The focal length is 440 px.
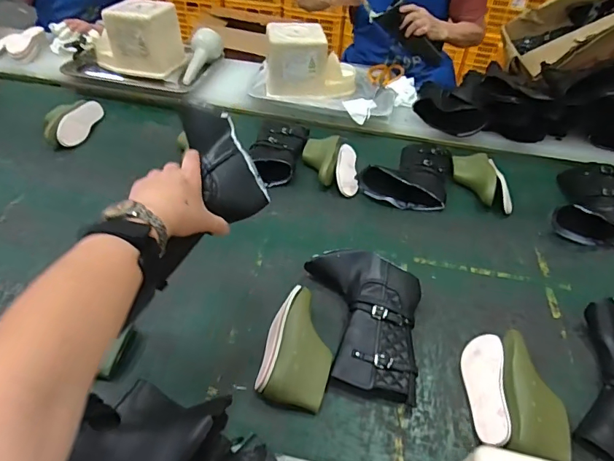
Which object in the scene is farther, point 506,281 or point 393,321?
point 506,281

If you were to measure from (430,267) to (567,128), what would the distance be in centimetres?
59.3

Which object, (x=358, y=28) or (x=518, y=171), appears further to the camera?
(x=358, y=28)

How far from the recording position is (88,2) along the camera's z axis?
1491 mm

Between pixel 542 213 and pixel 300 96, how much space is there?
0.65 meters

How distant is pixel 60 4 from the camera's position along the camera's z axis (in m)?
1.48

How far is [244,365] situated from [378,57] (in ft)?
3.88

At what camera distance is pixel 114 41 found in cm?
117.5

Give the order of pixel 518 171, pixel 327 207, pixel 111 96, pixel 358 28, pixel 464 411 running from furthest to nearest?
1. pixel 358 28
2. pixel 111 96
3. pixel 518 171
4. pixel 327 207
5. pixel 464 411

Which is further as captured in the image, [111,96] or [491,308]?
[111,96]

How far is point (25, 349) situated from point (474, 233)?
858 mm

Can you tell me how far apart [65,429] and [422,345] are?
0.58 meters

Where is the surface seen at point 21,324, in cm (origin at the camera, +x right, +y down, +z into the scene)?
(-16.2, 5.3, 25.1)

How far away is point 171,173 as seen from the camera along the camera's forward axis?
1.603 ft

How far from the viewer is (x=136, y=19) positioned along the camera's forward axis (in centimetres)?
111.4

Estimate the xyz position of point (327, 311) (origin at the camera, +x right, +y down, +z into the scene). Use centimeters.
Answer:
(3.4, 13.9, 75.6)

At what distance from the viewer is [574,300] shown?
0.81 metres

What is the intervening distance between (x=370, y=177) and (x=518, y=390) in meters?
0.53

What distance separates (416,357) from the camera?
2.292 ft

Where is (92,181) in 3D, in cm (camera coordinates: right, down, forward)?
(-49.9, -11.3, 103.0)

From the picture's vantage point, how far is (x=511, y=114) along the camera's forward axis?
113.7 centimetres

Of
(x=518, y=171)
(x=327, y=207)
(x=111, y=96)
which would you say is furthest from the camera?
(x=111, y=96)

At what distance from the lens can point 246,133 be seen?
1106 millimetres
